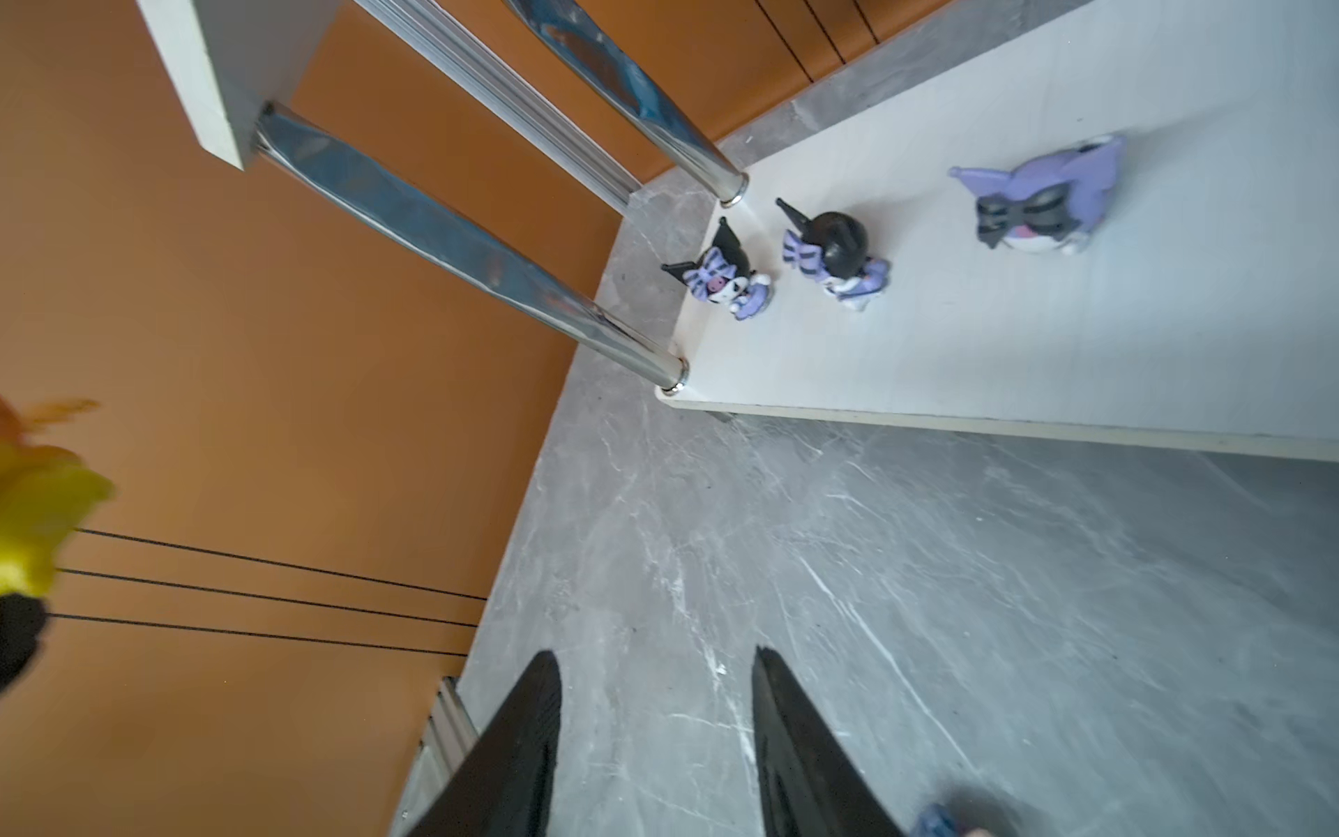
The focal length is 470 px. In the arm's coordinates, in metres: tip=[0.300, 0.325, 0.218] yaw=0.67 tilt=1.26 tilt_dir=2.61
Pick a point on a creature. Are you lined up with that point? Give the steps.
Creature: at (1043, 201)
Going straight down, the gripper lands at: (997, 719)
Error right in the picture ≈ 0.102 m
Error up in the picture ≈ 0.137 m
Picture right, in the arm's axes = (cos(yaw), sin(yaw)) = (cos(0.67), sin(0.67)) = (0.784, 0.621)
Picture up, in the arm's axes = (-sin(yaw), cos(yaw)) = (-0.621, 0.784)
Move = error right · picture right + error up · picture up = 0.102 · (0.784, 0.621) + 0.137 · (-0.621, 0.784) = (-0.005, 0.171) m
Target = tip + move = (0.300, 0.325) + (-0.005, 0.171) = (0.295, 0.496) m
Length of the move = √((-0.005)² + 0.171²) = 0.171 m
Lined up (within 0.02 m)? 0.171 ≥ 0.02, so no
